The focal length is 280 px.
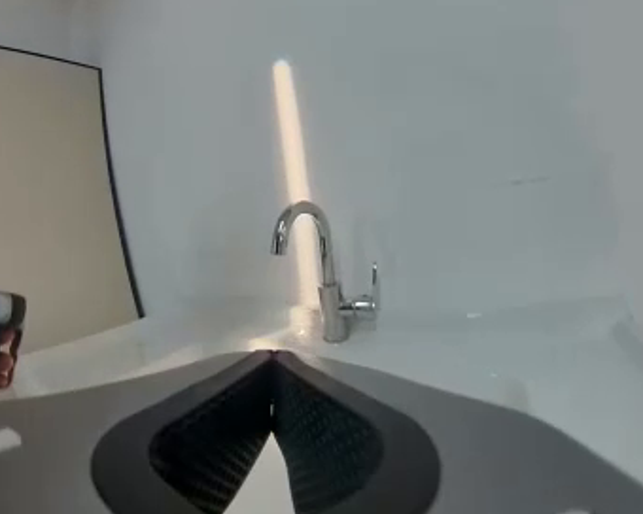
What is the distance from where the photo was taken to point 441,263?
0.52 meters

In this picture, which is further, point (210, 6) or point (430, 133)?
point (210, 6)

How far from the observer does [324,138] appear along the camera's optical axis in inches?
22.00

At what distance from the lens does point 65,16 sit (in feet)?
2.84

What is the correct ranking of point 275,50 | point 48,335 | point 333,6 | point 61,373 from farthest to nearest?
point 48,335, point 275,50, point 333,6, point 61,373

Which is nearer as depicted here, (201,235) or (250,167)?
(250,167)

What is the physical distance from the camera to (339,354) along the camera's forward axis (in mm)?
536

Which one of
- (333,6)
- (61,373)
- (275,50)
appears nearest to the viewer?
(61,373)

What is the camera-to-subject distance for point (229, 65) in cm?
61.7

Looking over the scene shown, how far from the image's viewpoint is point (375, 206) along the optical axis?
54.6 centimetres

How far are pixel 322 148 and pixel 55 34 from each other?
1.73 meters

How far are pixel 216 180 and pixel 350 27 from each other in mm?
491

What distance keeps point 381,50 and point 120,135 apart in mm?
962

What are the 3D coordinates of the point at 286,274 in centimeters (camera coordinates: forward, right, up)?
(65.3, -7.9, -4.2)

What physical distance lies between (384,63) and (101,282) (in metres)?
1.07

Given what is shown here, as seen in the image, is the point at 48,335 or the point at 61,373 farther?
the point at 48,335

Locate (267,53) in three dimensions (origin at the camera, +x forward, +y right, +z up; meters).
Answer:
(0.570, -0.117, 0.484)

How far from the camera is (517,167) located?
1.423ft

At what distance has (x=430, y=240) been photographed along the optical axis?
518 mm

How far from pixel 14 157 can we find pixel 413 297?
3.995ft

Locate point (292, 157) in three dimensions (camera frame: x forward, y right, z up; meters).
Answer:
(0.596, -0.061, 0.216)

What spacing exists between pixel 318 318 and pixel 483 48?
0.61 metres

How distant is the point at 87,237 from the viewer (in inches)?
31.59
